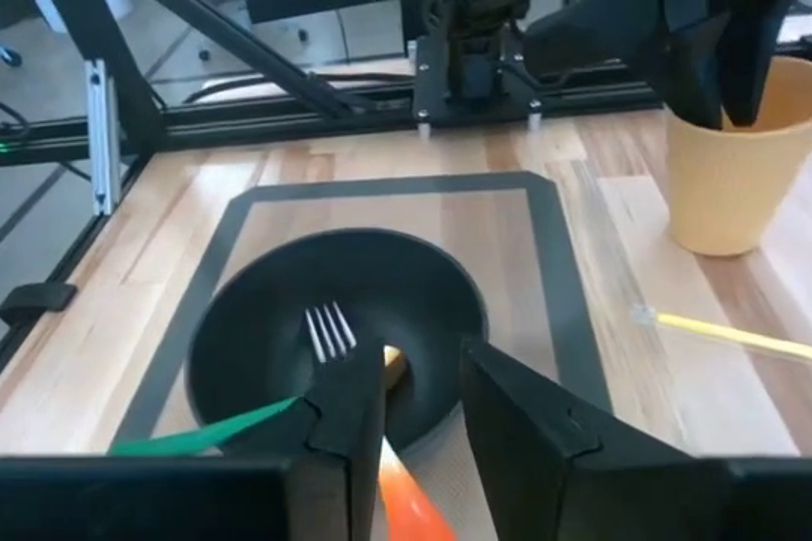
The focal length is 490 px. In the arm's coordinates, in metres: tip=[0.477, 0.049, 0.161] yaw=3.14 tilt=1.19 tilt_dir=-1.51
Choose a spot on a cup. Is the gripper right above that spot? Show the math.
Cup: at (737, 181)
Spot straight below the gripper: below the picture
Gap right in the picture ≈ 0.188 m
Gap up in the picture ≈ 0.174 m
Picture right, in the arm's axes = (cos(yaw), sin(yaw)) = (cos(3.14), sin(3.14)) = (-1.000, 0.002)
Picture up, in the arm's axes = (-sin(yaw), cos(yaw)) = (-0.002, -1.000)
Move = gap right × picture right + gap up × picture up = 0.188 × (-1.000, 0.002) + 0.174 × (-0.002, -1.000) = (-0.188, -0.174) m
New position = tip + move = (0.477, 0.049) + (-0.188, -0.174) = (0.289, -0.125) m
Length of the move = √((-0.188)² + (-0.174)²) = 0.256 m
Lined up (within 0.02 m)? 0.256 ≥ 0.02, so no
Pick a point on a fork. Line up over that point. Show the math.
Fork: at (333, 331)
Spot straight below the gripper: below the picture
Gap right in the picture ≈ -0.057 m
Gap up in the picture ≈ 0.130 m
Picture right, in the arm's axes = (cos(yaw), sin(yaw)) = (cos(3.14), sin(3.14)) = (-1.000, 0.002)
Picture up, in the arm's axes = (-sin(yaw), cos(yaw)) = (-0.002, -1.000)
Move = gap right × picture right + gap up × picture up = -0.057 × (-1.000, 0.002) + 0.130 × (-0.002, -1.000) = (0.057, -0.130) m
New position = tip + move = (0.477, 0.049) + (0.057, -0.130) = (0.534, -0.081) m
Length of the move = √(0.057² + (-0.130)²) = 0.142 m
Lined up to begin with (within 0.02 m)? 0.142 ≥ 0.02, so no
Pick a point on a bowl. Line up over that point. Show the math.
Bowl: at (257, 317)
Spot straight below the gripper: below the picture
Gap right in the picture ≈ -0.098 m
Gap up in the picture ≈ 0.127 m
Picture right, in the arm's axes = (cos(yaw), sin(yaw)) = (cos(3.14), sin(3.14)) = (-1.000, 0.002)
Picture up, in the arm's axes = (-sin(yaw), cos(yaw)) = (-0.002, -1.000)
Move = gap right × picture right + gap up × picture up = -0.098 × (-1.000, 0.002) + 0.127 × (-0.002, -1.000) = (0.098, -0.127) m
New position = tip + move = (0.477, 0.049) + (0.098, -0.127) = (0.575, -0.078) m
Length of the move = √(0.098² + (-0.127)²) = 0.160 m
Lined up to begin with (within 0.02 m)? 0.160 ≥ 0.02, so no
